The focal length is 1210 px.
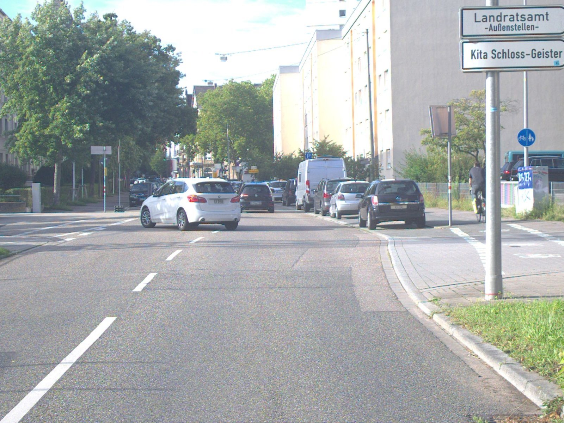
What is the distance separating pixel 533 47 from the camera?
44.6ft

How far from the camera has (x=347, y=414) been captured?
8069 millimetres

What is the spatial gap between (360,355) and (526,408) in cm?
247

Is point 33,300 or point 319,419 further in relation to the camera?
point 33,300

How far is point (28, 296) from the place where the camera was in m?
16.5

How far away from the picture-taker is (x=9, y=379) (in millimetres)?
9556

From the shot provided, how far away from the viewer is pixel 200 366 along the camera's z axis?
996cm

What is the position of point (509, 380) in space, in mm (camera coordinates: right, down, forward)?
(1789, 1324, 9532)

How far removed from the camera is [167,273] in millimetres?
19600

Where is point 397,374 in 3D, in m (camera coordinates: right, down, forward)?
(0.92, 1.30, 9.70)

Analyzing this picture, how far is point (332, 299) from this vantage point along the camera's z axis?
595 inches

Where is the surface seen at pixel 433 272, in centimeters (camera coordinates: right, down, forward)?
(226, 90, 1805)

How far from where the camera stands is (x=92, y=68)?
201ft

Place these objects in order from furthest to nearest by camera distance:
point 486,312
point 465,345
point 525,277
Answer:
point 525,277, point 486,312, point 465,345

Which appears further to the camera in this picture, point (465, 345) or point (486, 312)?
point (486, 312)

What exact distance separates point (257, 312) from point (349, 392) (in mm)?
4921

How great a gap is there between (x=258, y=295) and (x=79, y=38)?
48.7 m

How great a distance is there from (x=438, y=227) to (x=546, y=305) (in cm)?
2352

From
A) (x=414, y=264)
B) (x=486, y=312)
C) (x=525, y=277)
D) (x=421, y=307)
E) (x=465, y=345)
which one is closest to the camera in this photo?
(x=465, y=345)

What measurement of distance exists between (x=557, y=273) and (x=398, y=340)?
268 inches

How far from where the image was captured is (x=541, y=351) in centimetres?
991

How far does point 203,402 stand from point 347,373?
1.57m

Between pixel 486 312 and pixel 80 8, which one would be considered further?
pixel 80 8
